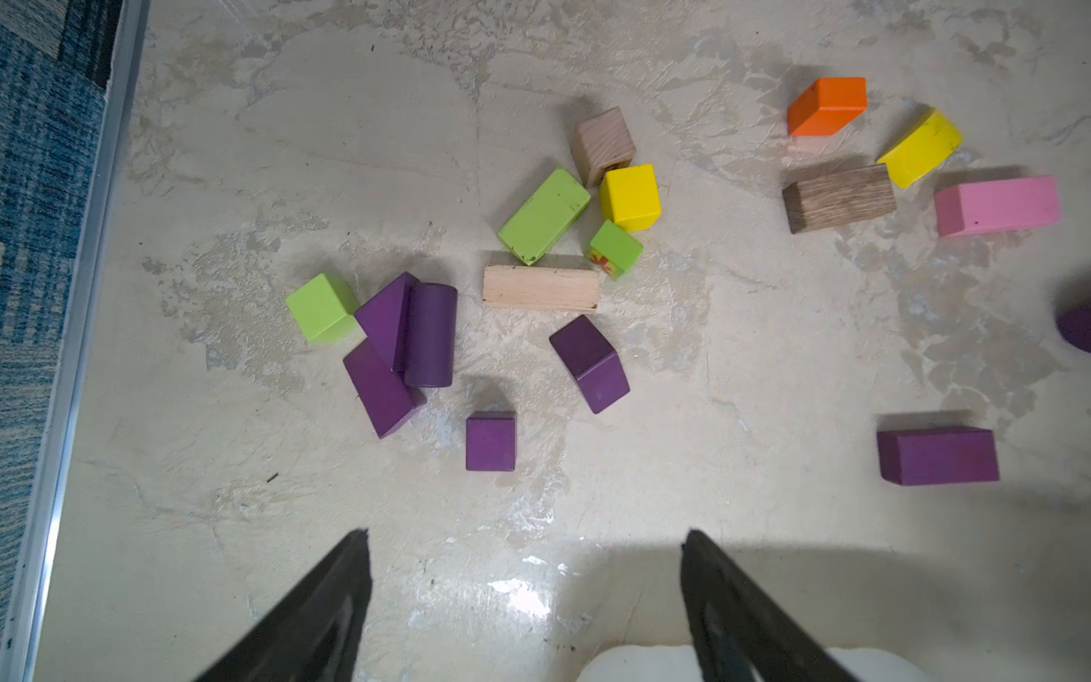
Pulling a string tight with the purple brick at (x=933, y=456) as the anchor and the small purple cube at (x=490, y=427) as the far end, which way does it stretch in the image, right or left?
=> left
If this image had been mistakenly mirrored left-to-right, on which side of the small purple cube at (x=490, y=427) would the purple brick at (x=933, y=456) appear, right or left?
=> left
